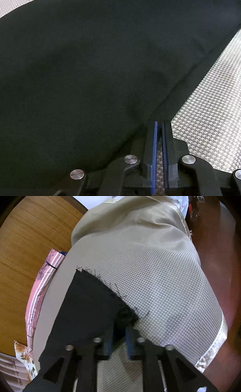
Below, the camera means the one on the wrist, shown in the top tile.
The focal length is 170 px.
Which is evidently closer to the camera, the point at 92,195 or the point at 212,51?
the point at 92,195

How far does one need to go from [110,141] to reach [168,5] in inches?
6.74

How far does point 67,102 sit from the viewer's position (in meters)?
0.134

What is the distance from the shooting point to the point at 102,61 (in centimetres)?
14.9

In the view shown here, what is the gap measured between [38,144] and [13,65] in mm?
77

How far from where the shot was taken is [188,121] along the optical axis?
0.447 feet

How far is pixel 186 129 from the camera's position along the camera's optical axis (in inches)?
5.25

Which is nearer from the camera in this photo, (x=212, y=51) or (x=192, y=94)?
(x=192, y=94)

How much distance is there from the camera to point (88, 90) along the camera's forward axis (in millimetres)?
139

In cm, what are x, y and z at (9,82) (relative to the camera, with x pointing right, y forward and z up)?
(-10.4, 13.5, 1.1)

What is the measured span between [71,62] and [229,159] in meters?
0.161

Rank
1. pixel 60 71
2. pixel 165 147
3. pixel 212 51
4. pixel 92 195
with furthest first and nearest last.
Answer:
1. pixel 212 51
2. pixel 60 71
3. pixel 165 147
4. pixel 92 195

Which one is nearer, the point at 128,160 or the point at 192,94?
the point at 128,160

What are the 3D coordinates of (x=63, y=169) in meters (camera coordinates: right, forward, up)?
(-0.044, 0.116, -0.052)

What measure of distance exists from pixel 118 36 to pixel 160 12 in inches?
2.52

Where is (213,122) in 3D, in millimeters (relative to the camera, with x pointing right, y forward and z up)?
(81, 136, -23)

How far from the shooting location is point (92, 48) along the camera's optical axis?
0.502 ft

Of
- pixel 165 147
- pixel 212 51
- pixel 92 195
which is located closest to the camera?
pixel 92 195

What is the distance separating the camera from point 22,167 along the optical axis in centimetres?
11.3

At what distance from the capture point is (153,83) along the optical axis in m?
0.145

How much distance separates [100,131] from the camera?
0.418ft

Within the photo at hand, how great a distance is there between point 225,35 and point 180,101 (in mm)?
124

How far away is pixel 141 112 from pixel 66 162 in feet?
0.231
